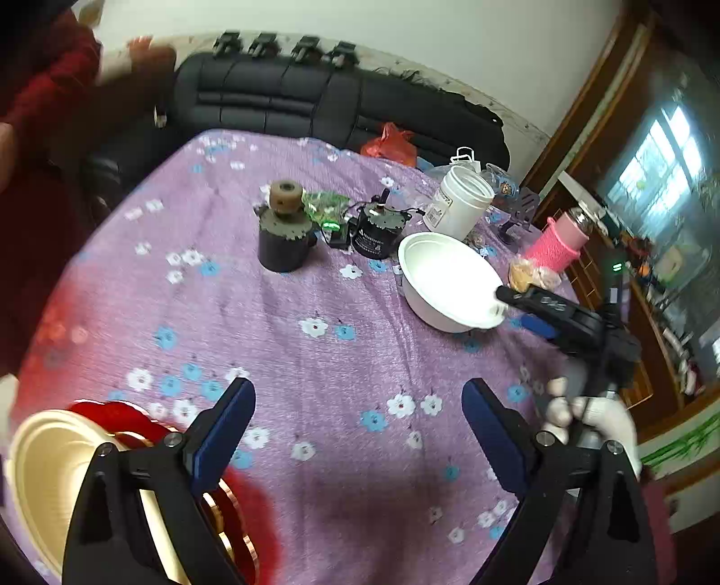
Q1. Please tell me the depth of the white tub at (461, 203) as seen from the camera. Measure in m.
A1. 0.368m

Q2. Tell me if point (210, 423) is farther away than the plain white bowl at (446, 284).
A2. No

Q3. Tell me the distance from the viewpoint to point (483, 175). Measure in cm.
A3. 97.9cm

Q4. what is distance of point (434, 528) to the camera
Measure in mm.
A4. 184mm

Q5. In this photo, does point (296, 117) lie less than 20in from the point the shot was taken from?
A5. No

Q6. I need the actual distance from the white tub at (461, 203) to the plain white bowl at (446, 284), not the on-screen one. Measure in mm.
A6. 126mm

